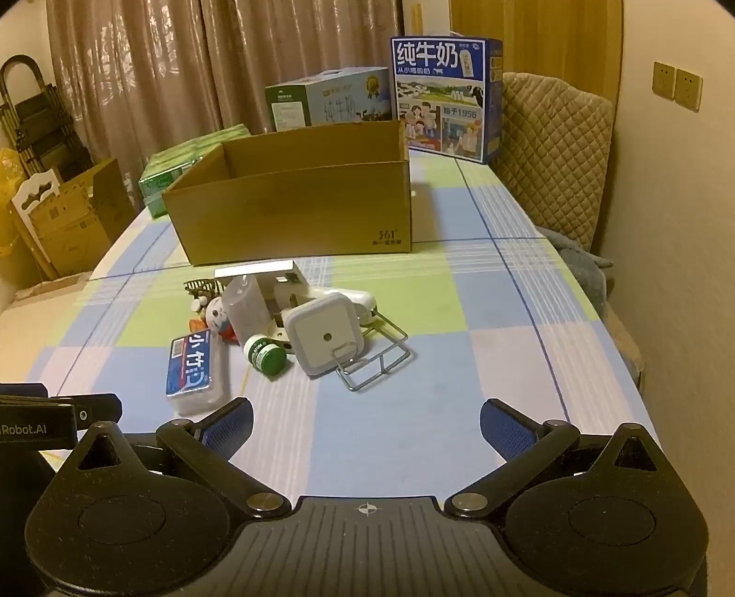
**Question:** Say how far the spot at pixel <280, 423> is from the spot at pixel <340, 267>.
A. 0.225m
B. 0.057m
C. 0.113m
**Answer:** A.

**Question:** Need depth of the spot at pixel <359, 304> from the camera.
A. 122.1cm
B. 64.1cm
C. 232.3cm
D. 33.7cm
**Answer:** D.

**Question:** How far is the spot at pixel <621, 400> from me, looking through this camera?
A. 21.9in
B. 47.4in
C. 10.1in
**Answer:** C.

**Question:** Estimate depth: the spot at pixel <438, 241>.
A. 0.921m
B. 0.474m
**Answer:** B.

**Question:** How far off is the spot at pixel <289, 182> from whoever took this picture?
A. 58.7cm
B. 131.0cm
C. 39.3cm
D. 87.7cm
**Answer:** C.

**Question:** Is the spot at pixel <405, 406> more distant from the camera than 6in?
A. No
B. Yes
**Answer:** B.

